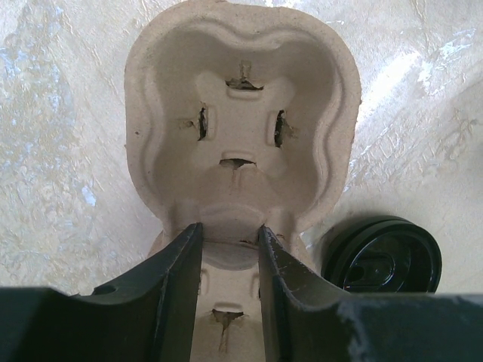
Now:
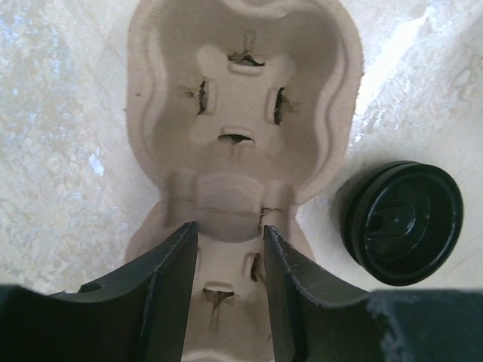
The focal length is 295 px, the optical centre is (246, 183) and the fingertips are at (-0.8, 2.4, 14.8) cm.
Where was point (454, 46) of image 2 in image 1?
[445, 109]
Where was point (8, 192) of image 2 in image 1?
[1, 215]
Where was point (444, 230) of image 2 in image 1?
[421, 284]
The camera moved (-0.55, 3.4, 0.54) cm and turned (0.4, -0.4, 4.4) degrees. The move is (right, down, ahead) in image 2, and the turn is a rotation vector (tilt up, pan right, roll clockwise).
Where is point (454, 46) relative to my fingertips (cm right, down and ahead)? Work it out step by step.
In image 1: (445, 109)
Lens distortion: small
With the camera's turn undone = (445, 109) rotated by (-0.4, 0.4, -4.4) degrees = (441, 96)
Disparity in y = 96 - 46 = 50 px
Pixels from centre = 96 - 183 = -87 px
Depth = (focal length * move down - pixels from centre * move ahead) / disparity = (295 * 3.4 - (-87) * 0.54) / 50 = (1003 - (-46.98)) / 50 = 1049.98 / 50 = 21.0 cm
Right of the camera ≈ 15.0 cm
Down from the camera ≈ -9.9 cm
From the fingertips = (right, down, depth) - fingertips = (15.0, -9.9, 21.0) - (-0.8, 2.4, 14.8) = (15.8, -12.3, 6.2) cm
If I closed now, would that point be between the fingertips? no
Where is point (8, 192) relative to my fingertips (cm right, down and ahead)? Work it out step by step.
In image 1: (1, 215)
Lens distortion: small
With the camera's turn undone = (1, 215) rotated by (-0.4, 0.4, -4.4) degrees = (7, 235)
Disparity in y = 235 - 192 = 43 px
Pixels from centre = 235 - 183 = 52 px
Depth = (focal length * move down - pixels from centre * move ahead) / disparity = (295 * 3.4 - 52 * 0.54) / 43 = (1003 - 28.08) / 43 = 974.92 / 43 = 22.7 cm
Right of the camera ≈ -18.6 cm
Down from the camera ≈ 0.7 cm
From the fingertips = (right, down, depth) - fingertips = (-18.6, 0.7, 22.7) - (-0.8, 2.4, 14.8) = (-17.8, -1.7, 7.9) cm
If I closed now, would that point be between the fingertips? no
